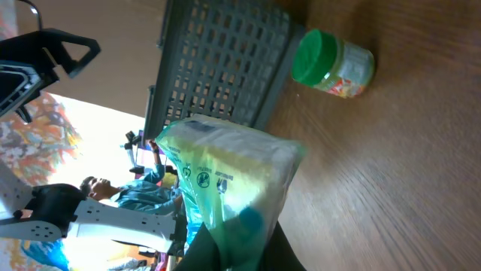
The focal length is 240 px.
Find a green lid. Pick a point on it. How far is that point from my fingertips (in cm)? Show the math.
Where the fingertips would meet: at (237, 224), depth ≈ 9.5 cm
Green lid: at (316, 53), depth ≈ 28.4 cm
Ahead = object depth - fingertip depth = 28.4 - 9.5 = 18.9 cm
Right of the fingertips ≈ 9.2 cm
Down from the fingertips ≈ -12.9 cm
Straight-line distance = sqrt(ahead^2 + right^2 + down^2) = sqrt(18.9^2 + 9.2^2 + (-12.9)^2) = 24.7 cm
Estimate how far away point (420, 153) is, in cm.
22.4
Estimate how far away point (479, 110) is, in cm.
18.8
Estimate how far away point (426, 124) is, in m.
0.224
